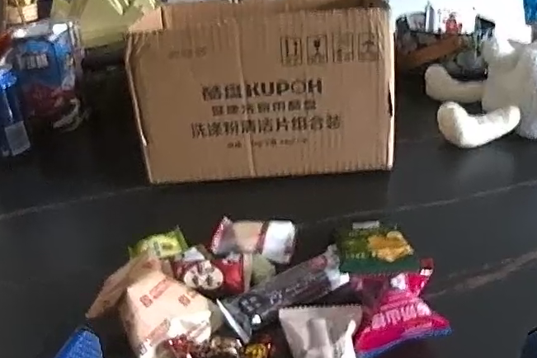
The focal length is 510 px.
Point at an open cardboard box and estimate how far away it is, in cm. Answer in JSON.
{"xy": [263, 86], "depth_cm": 42.9}
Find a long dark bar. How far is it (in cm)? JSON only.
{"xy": [284, 296], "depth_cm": 32.2}
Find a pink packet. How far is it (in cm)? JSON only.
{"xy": [399, 313], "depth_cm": 28.6}
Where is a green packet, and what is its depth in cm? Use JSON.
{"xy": [374, 247], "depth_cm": 33.2}
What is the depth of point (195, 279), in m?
0.338
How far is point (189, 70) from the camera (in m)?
0.420
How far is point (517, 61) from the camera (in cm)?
51.2
